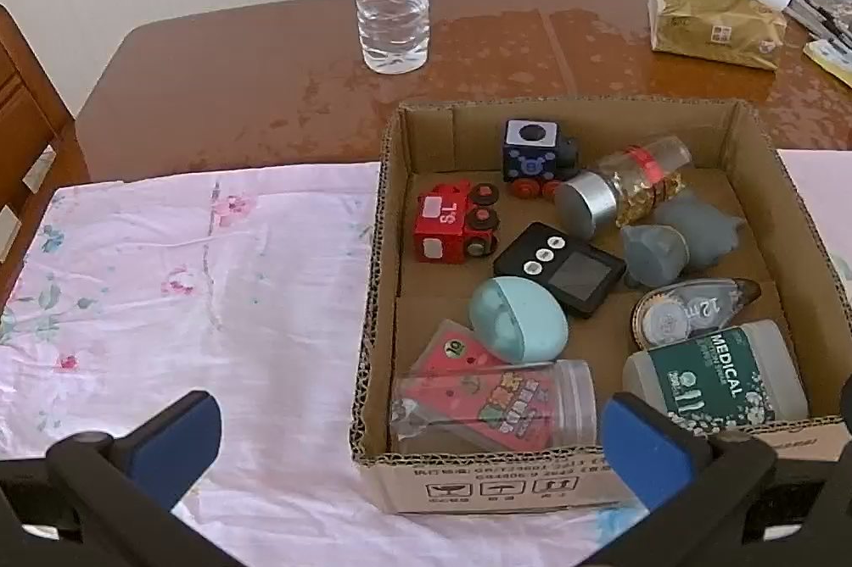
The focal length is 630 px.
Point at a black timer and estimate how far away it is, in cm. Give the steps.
Location: (563, 264)
Endpoints: (511, 243), (607, 292)
Size in the image = sqrt((607 - 511)**2 + (292 - 243)**2) = 108 px
Actual size ~ 6.6 cm
Distance = focal length * actual size / size in the image = 630 * 6.6 / 108 = 38.5 cm
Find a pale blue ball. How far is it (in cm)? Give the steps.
Location: (515, 317)
Endpoints: (470, 319), (566, 319)
Size in the image = 566 - 470 = 96 px
Actual size ~ 5.2 cm
Distance = focal length * actual size / size in the image = 630 * 5.2 / 96 = 34.1 cm
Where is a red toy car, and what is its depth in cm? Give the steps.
Location: (454, 221)
Endpoints: (415, 222), (498, 222)
Size in the image = 498 - 415 = 83 px
Actual size ~ 5.0 cm
Distance = focal length * actual size / size in the image = 630 * 5.0 / 83 = 38.0 cm
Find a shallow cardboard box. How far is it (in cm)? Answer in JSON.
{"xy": [450, 141], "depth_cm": 42.9}
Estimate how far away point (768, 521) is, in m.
0.08
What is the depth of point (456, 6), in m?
0.64
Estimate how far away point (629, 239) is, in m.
0.35
